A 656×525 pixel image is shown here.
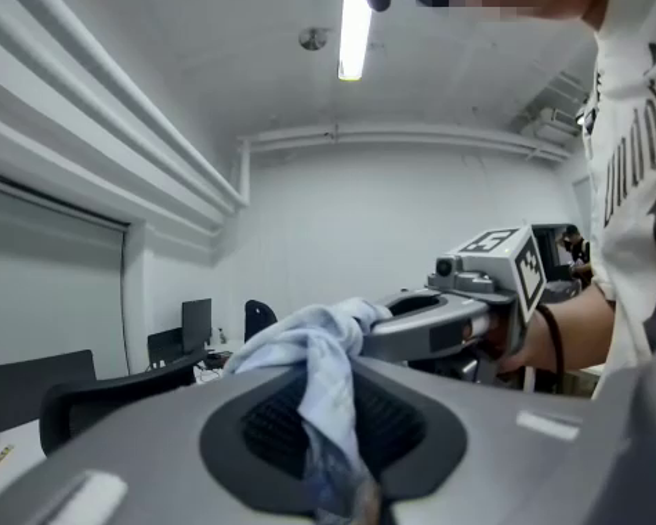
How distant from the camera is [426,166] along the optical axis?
226.3cm

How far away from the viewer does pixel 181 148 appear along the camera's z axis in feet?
2.826

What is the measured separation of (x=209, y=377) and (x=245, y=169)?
1767 millimetres

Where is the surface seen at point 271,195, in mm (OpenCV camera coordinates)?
(-629, -750, 2212)

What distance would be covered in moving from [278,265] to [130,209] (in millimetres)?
1391

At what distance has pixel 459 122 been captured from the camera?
2.224 m

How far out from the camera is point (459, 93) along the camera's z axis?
1.838 m

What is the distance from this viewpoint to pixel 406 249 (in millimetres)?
2138

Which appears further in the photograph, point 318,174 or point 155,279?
point 318,174

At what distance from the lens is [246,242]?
7.031ft

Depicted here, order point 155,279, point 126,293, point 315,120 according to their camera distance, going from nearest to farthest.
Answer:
point 126,293 < point 155,279 < point 315,120

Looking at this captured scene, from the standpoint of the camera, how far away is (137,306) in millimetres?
1093

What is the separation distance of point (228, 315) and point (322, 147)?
2200 mm

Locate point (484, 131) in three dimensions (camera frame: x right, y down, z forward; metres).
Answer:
(1.863, -1.534, 1.905)

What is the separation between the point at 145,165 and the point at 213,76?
3.760ft

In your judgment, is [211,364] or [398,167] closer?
[211,364]

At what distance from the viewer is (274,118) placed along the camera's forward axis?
2050 millimetres

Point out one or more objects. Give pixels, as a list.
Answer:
- tube light (354, 24)
